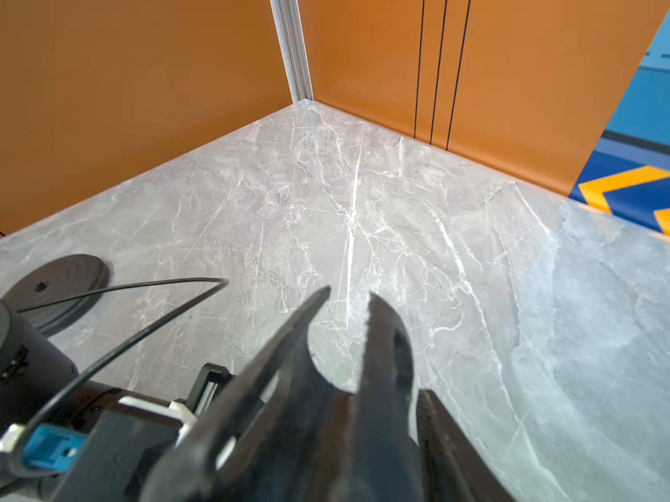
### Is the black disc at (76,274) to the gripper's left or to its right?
Left.

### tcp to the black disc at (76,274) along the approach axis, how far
Approximately 8.9 inches.

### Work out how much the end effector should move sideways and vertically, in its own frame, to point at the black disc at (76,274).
13.5 inches left and 3.8 inches down.

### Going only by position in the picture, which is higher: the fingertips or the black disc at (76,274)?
The black disc at (76,274).

